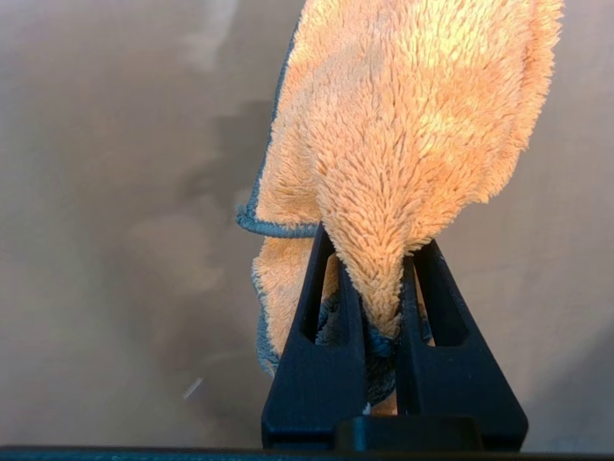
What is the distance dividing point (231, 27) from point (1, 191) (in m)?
0.216

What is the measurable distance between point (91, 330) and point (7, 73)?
225mm

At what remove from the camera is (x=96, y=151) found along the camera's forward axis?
31.7cm

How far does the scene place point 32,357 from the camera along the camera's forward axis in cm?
40.5

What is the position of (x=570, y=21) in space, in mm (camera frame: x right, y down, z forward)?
(201, -159, 294)

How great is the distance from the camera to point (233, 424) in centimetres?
47.1

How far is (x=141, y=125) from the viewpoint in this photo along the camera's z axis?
12.23 inches

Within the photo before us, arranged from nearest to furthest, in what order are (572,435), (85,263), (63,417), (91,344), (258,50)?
(258,50)
(85,263)
(91,344)
(63,417)
(572,435)

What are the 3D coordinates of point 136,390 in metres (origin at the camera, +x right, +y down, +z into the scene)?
(-0.177, 0.166, 0.435)

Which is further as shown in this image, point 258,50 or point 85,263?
point 85,263

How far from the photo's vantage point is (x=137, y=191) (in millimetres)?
334

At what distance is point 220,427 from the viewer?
47.2cm

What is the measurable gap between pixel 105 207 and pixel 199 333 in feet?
0.483

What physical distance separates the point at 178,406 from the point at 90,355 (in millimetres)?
107

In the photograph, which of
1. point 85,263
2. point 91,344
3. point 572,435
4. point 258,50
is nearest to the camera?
point 258,50

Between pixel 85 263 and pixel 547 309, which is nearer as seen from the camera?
pixel 85 263

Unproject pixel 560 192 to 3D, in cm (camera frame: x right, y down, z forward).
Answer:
(23.6, -3.6, 36.3)

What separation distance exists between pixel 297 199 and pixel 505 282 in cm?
34.5

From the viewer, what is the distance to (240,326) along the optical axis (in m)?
0.406

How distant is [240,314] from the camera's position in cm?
39.8

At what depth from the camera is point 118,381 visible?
0.427 metres

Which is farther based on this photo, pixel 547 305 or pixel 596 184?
pixel 547 305

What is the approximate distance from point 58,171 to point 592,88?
43.4cm
